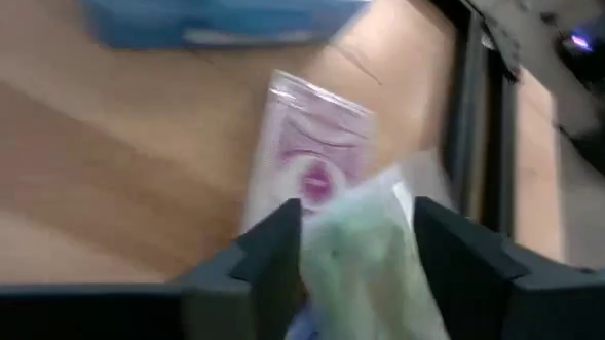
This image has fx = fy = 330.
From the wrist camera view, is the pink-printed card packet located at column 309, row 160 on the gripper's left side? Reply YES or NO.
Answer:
YES
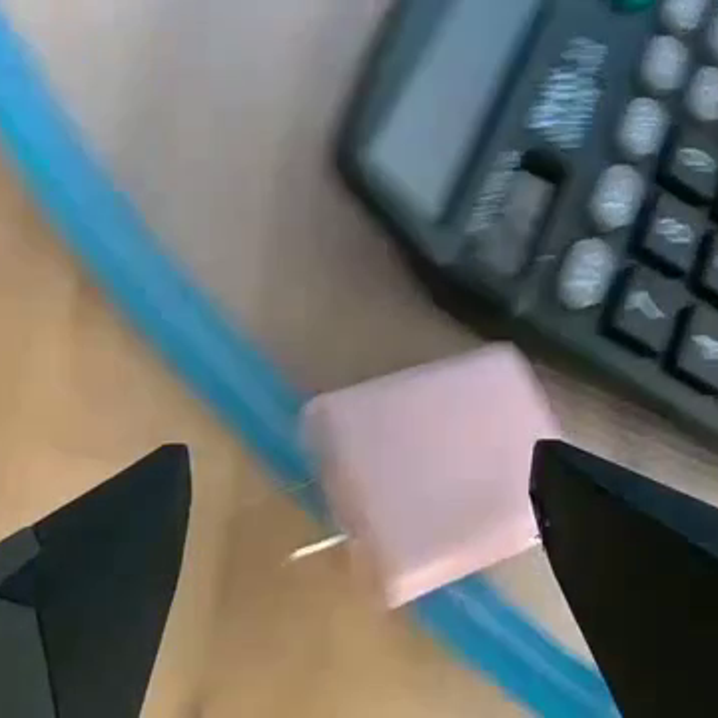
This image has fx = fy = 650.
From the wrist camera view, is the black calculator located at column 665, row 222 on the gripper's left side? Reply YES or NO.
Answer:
NO
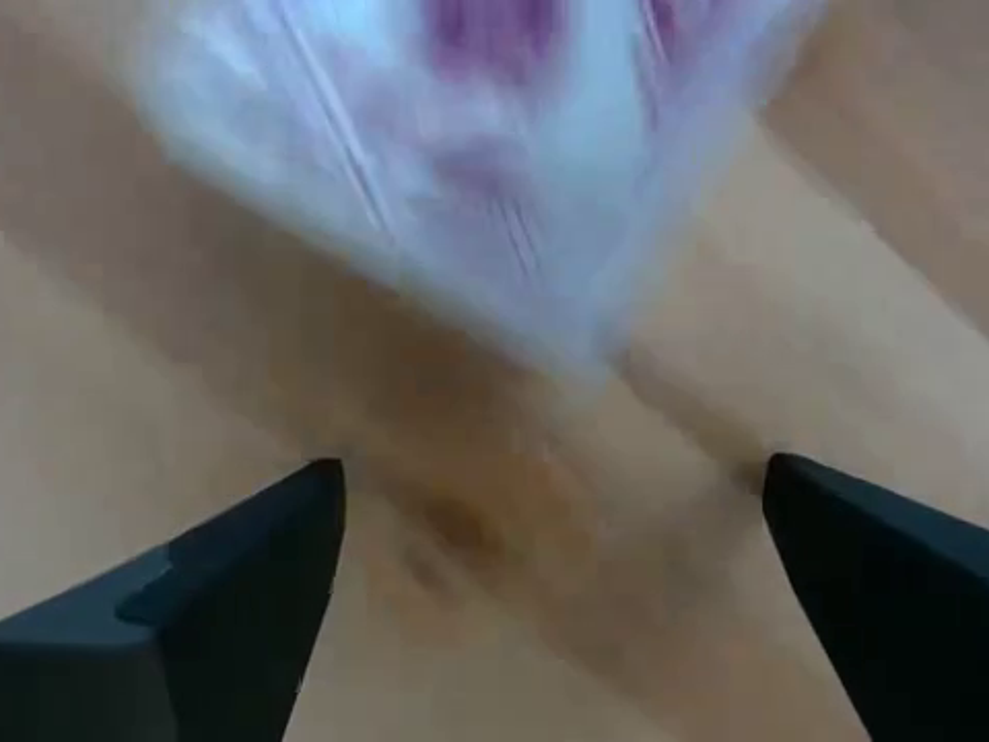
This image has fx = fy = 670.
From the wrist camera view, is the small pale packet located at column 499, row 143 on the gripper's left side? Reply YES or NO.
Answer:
YES
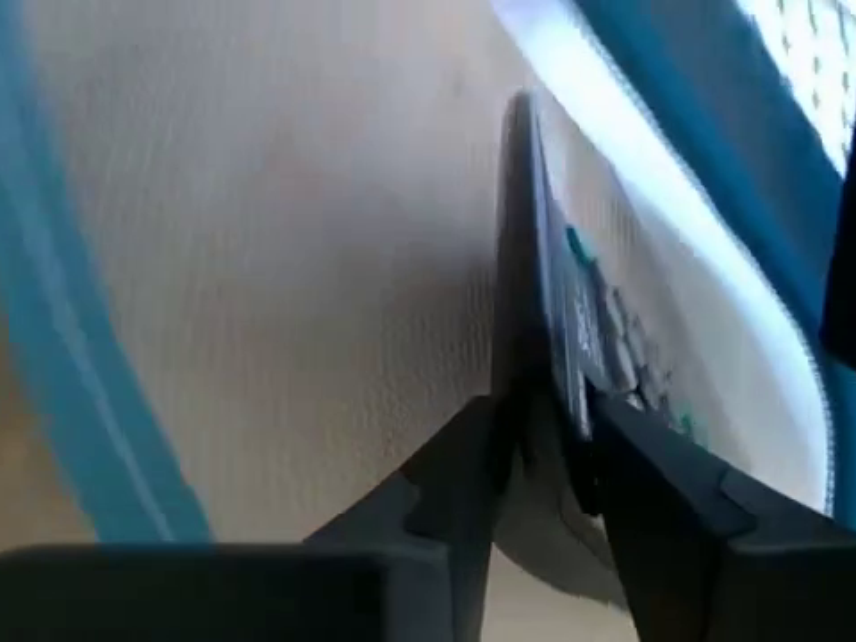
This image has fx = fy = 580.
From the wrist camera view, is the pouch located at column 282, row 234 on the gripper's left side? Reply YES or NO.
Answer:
YES
